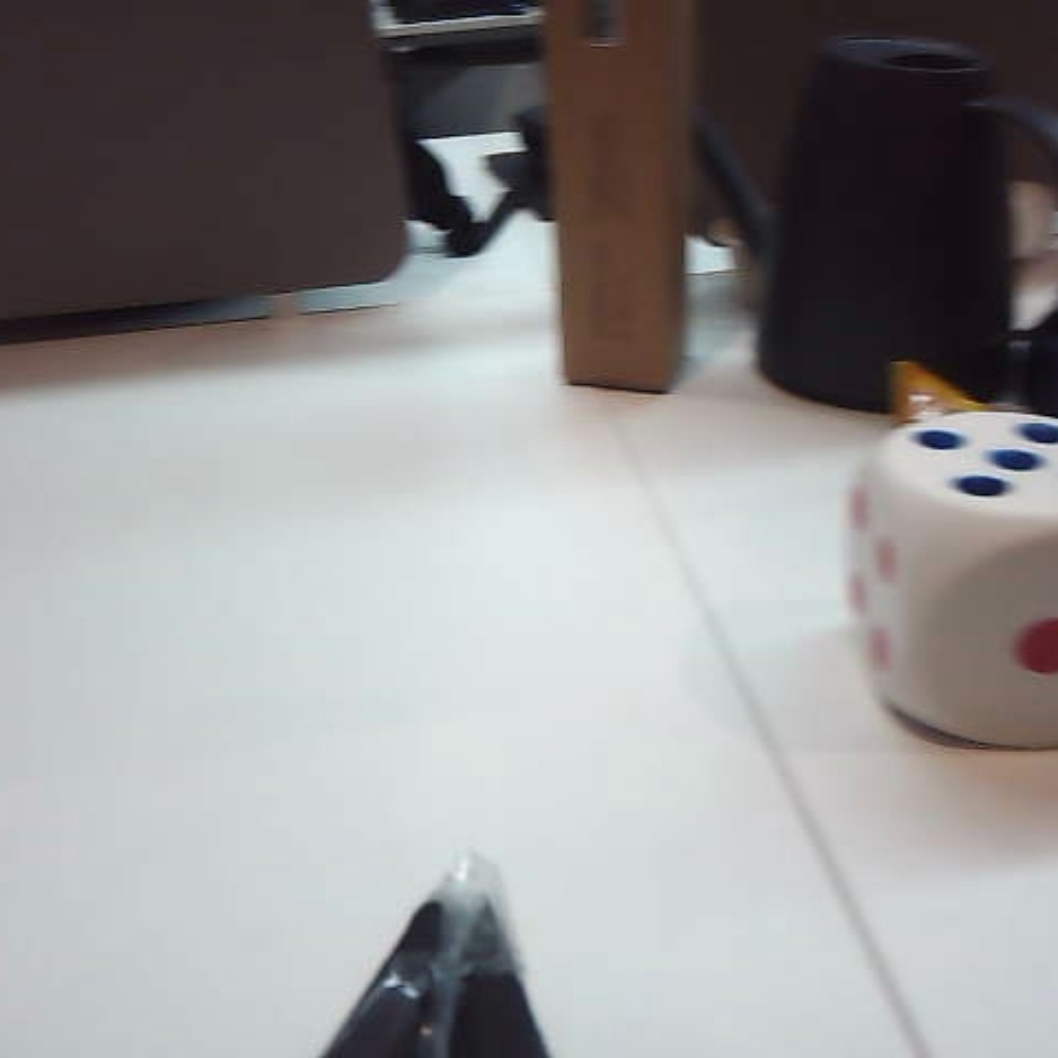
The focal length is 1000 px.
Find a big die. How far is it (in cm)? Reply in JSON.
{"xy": [1017, 580], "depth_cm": 28.4}
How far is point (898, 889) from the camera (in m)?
0.27
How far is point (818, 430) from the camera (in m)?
0.53
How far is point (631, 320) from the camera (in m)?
0.56
